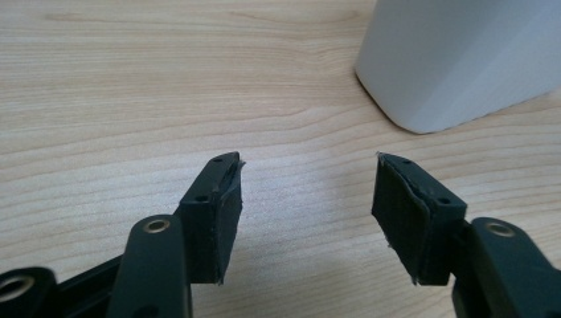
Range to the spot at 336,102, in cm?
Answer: 17.1cm.
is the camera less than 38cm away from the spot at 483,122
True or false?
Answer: True.
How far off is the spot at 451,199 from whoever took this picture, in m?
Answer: 0.072m.
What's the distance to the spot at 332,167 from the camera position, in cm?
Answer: 14.7cm.
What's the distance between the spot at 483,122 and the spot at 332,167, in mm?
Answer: 107mm.
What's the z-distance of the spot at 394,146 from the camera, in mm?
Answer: 159mm.
